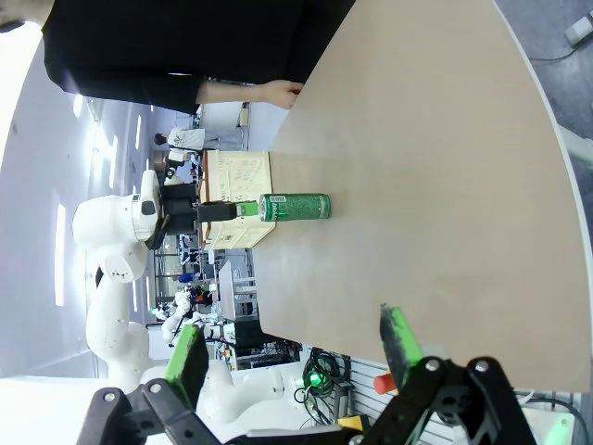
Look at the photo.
- What's the z-distance of the can at pixel x=295, y=207 from the camera?
[a] 39.4 centimeters
[b] 25.0 centimeters
[c] 62.2 centimeters
[d] 98.0 centimeters
- c
- What is the depth value of point x=479, y=236?
[a] 13.9 centimeters
[b] 32.1 centimeters
[c] 21.1 centimeters
- b
- What is the depth separation between point x=204, y=46 and point x=287, y=406, the farther of the two?
[a] 13.9 centimeters
[b] 29.6 centimeters
- b
- depth from camera for point x=437, y=86
[a] 36.4 centimeters
[b] 17.3 centimeters
- a
